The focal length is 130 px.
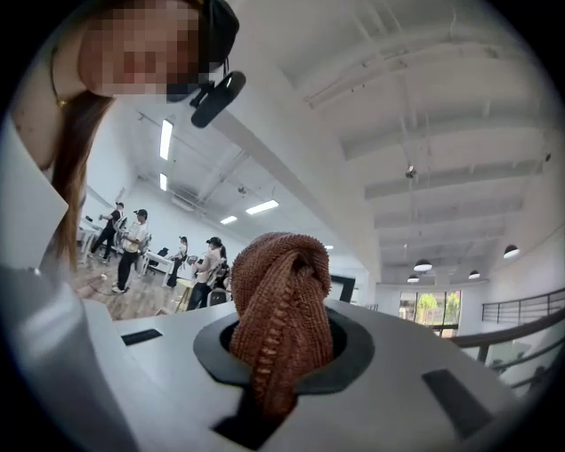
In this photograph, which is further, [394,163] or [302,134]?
[394,163]

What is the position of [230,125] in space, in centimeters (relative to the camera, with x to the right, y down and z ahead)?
(-42.0, -80.9, 91.0)

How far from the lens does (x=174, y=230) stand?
5.397m

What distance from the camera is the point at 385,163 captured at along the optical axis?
2.286 meters

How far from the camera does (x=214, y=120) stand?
87.5 cm

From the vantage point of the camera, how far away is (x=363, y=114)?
1.607 metres

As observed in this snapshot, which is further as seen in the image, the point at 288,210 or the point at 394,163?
the point at 288,210

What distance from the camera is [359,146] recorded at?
2.176 m

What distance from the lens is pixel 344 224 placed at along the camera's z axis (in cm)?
217.7

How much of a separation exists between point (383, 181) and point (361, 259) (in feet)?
6.667

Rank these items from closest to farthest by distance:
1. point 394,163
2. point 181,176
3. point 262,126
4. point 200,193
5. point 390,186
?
point 262,126 < point 394,163 < point 390,186 < point 181,176 < point 200,193

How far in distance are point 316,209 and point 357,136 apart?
173.7cm

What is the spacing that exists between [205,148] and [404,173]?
4.862m

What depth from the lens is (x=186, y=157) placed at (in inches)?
133.41

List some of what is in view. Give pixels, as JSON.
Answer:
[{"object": "knitted cloth", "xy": [285, 301]}]

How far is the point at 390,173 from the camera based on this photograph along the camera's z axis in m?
2.447

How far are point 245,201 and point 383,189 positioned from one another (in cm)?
471.8

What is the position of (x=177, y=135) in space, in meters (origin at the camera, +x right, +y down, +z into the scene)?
(-2.682, -2.305, 2.562)
